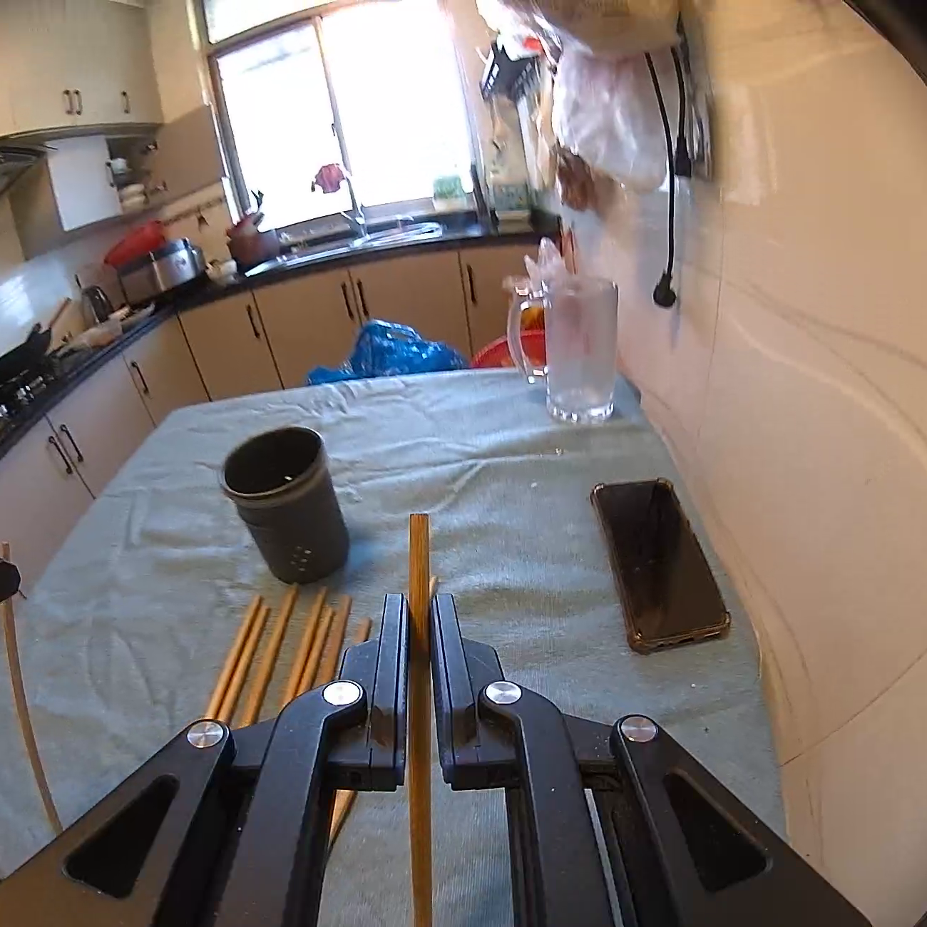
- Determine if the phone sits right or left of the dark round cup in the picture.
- right
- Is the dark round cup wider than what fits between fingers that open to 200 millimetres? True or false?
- false
